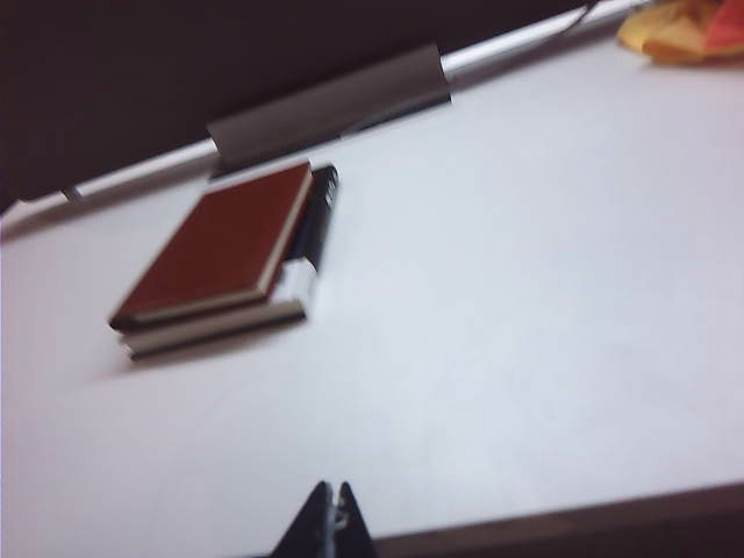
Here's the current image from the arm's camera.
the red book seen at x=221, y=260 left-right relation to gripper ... left
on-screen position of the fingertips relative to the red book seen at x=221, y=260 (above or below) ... below
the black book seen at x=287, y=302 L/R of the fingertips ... left
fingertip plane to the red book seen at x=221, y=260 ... 0.347 m
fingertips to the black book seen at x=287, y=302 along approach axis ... 0.294 m
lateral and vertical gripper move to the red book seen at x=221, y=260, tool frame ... left by 0.139 m and down by 0.154 m
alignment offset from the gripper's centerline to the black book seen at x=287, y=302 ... left by 0.072 m and down by 0.162 m
